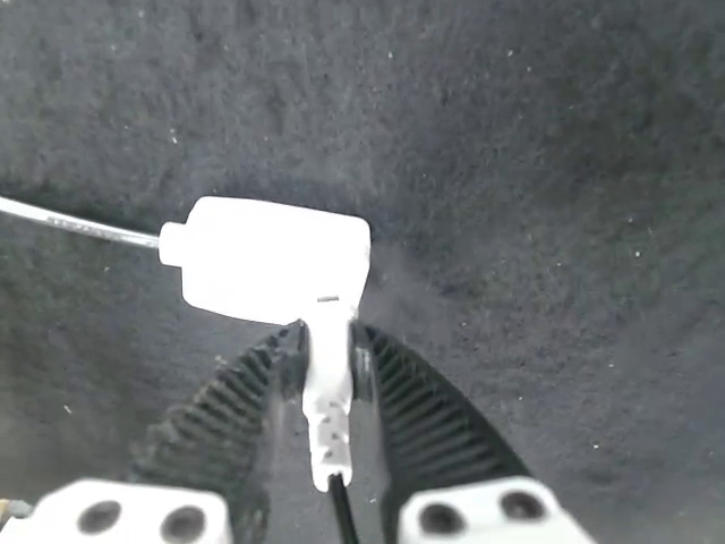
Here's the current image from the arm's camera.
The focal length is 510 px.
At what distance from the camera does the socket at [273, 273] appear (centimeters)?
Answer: 13.0 cm
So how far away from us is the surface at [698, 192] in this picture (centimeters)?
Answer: 13.1 cm
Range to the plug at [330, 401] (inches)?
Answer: 4.6 in
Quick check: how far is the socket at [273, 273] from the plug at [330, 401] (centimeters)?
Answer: 3.5 cm
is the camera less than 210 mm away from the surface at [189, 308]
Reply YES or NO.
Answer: YES
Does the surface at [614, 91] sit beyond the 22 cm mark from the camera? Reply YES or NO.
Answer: NO
